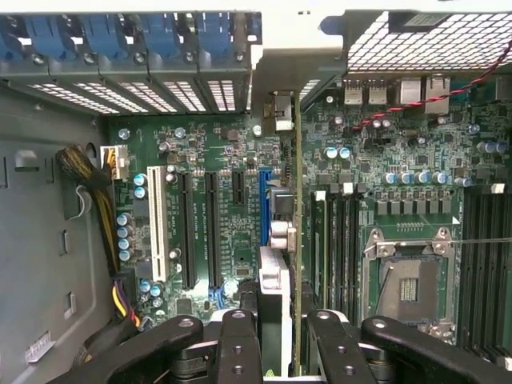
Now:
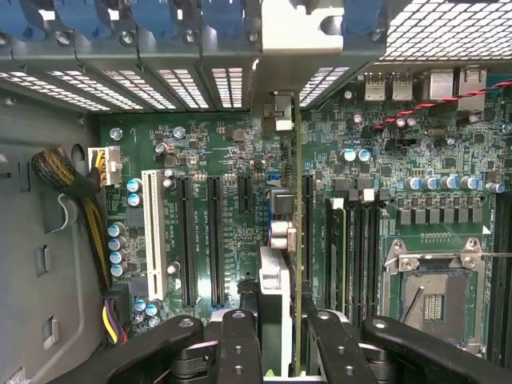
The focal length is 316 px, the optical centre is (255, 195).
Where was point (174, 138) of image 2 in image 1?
[176, 137]
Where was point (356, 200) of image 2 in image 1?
[337, 193]
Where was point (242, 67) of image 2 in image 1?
[232, 80]
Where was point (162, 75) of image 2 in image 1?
[167, 86]
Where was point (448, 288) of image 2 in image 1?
[421, 272]
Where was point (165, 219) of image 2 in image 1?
[167, 210]
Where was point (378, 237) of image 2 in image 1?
[357, 226]
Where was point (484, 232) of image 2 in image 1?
[453, 222]
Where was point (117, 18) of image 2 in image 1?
[131, 42]
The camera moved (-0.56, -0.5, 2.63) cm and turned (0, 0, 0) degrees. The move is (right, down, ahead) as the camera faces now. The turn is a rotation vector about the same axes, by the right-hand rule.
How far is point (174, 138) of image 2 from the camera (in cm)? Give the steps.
Same point in image 1: (176, 137)
Lens distortion: small
Corrected for the turn = (176, 137) rotated by (0, 0, 0) degrees = (176, 137)
Disparity in x = 176 - 174 = 2 px, too small to triangulate
Depth: about 21.1 cm
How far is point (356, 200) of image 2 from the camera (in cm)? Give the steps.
Same point in image 1: (337, 193)
Lens distortion: small
Corrected for the turn = (337, 193) rotated by (0, 0, 0) degrees = (337, 193)
Disparity in x = 337 - 356 = -19 px
Pixels from centre = 337 - 255 = 82 px
Depth = (focal length * move right - pixels from centre * move ahead) / disparity = (316 * (-0.56) - 82 * 2.63) / (-19) = (-176.96 - 215.66) / (-19) = -392.62 / (-19) = 20.7 cm
